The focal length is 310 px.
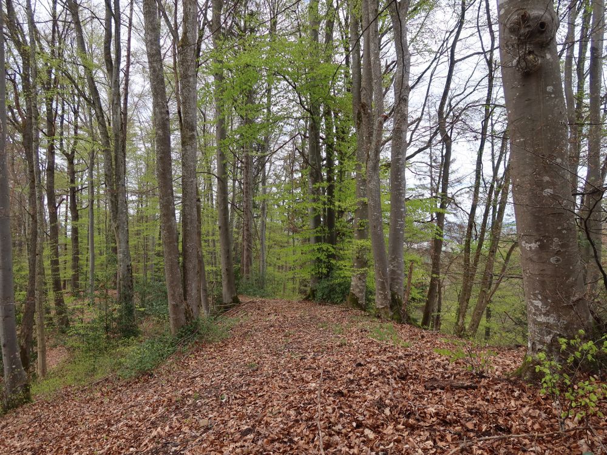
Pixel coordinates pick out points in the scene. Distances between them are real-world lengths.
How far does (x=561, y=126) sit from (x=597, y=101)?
6472 millimetres

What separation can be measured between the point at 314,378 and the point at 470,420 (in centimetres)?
196

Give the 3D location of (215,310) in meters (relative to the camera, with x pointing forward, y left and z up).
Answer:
(10.80, 3.06, -2.89)

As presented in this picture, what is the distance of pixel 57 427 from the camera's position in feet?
17.4

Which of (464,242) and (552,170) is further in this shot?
(464,242)

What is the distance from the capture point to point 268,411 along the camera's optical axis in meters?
3.55

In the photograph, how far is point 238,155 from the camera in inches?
677

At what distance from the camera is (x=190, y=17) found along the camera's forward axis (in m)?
7.05

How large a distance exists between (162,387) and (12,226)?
17.8 m

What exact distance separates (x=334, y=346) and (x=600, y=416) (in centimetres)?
353

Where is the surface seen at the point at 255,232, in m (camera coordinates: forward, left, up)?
(18.83, 2.88, -0.28)

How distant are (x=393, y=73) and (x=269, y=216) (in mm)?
8897

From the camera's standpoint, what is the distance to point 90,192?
1437cm

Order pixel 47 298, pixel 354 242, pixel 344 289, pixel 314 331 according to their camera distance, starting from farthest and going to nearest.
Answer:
pixel 47 298
pixel 344 289
pixel 354 242
pixel 314 331

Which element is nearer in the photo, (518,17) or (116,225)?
(518,17)

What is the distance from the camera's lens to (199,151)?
69.2 feet

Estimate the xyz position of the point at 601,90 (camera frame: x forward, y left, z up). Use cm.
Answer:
(738, -705, 324)

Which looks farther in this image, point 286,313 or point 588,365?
point 286,313

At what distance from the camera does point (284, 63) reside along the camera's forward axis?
9.20m

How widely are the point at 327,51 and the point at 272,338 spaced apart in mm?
9069

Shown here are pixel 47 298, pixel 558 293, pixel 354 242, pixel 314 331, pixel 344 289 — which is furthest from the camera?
pixel 47 298

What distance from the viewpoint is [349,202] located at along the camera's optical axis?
9258mm

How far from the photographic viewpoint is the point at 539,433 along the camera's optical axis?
2.31 meters
